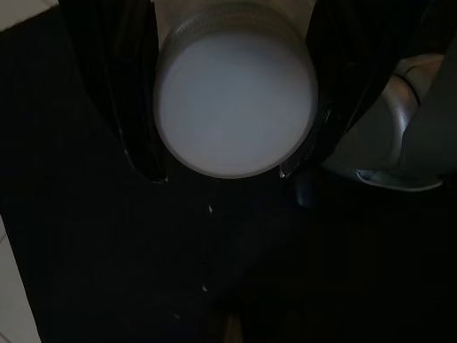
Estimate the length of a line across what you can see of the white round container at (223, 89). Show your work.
Real size ≈ 3.5 cm
Endpoints: (154, 89), (317, 89)
Size in the image = 317 - 154 = 163 px
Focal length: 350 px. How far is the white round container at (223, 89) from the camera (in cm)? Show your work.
Distance from the camera = focal length × real size / size in the image = 350 × 3.5 / 163 = 7.5 cm
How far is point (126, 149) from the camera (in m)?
0.085
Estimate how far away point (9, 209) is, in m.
0.648
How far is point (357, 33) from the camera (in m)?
0.068
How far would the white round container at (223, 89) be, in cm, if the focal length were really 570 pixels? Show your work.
Distance from the camera = focal length × real size / size in the image = 570 × 3.5 / 163 = 12.2 cm
